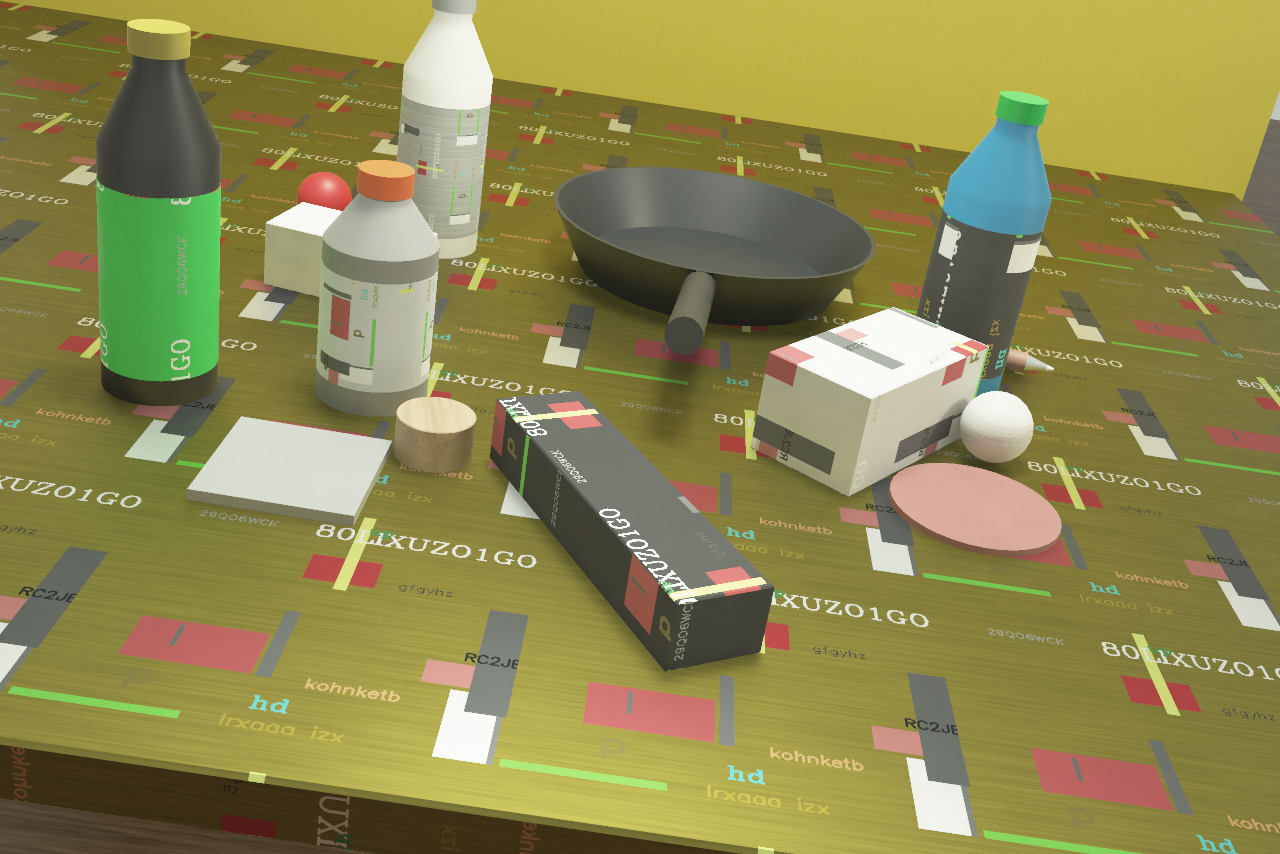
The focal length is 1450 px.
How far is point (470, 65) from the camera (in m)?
0.990
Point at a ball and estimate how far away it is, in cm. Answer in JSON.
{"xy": [324, 191], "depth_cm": 103.9}
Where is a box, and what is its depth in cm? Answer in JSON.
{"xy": [631, 531], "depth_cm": 66.3}
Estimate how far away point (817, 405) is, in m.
0.800
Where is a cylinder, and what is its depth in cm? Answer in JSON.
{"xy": [434, 434], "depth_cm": 74.9}
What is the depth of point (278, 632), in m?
0.618
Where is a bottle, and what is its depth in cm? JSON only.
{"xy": [158, 227], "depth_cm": 73.8}
